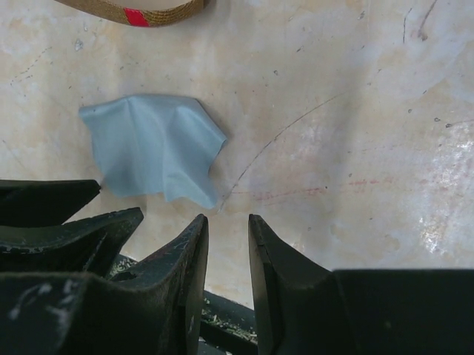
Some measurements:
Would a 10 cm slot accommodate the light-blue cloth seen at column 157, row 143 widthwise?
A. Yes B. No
A

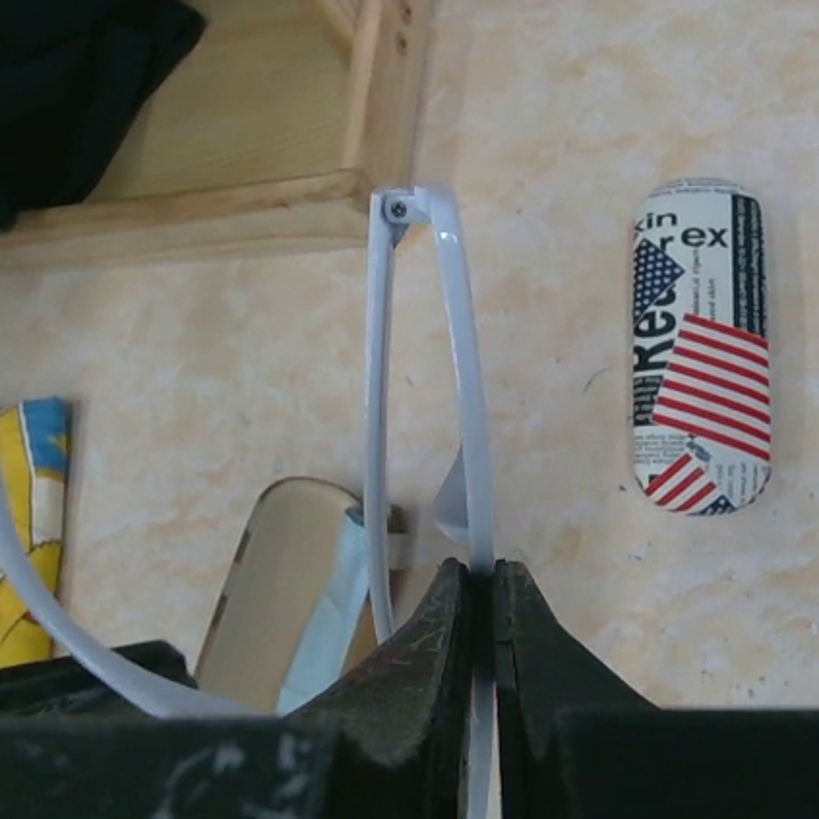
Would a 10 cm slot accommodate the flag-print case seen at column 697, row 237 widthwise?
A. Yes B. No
A

